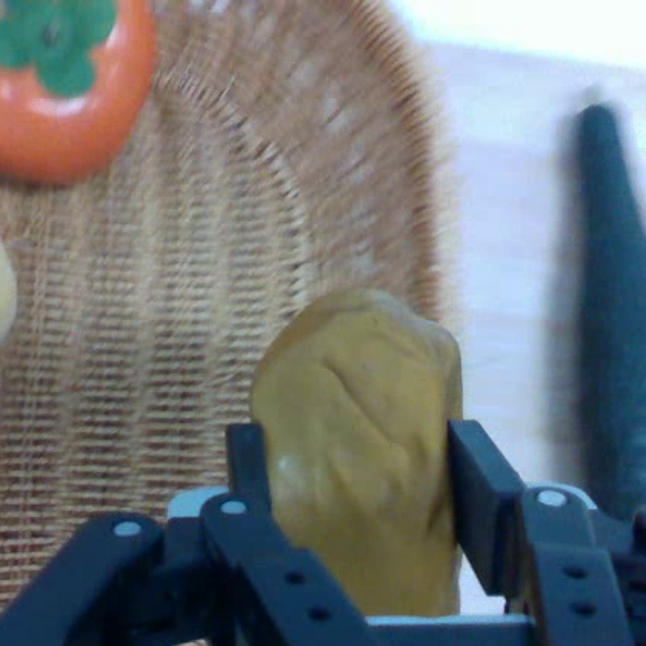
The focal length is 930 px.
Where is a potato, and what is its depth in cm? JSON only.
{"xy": [368, 446], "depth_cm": 18.4}
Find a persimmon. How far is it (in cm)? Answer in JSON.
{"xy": [40, 77], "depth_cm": 33.6}
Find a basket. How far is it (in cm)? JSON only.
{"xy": [96, 308], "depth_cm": 37.9}
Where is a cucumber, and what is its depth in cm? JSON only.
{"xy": [623, 308], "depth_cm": 35.0}
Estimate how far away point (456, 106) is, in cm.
39.5
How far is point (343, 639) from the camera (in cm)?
10.3
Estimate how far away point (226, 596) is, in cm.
13.3
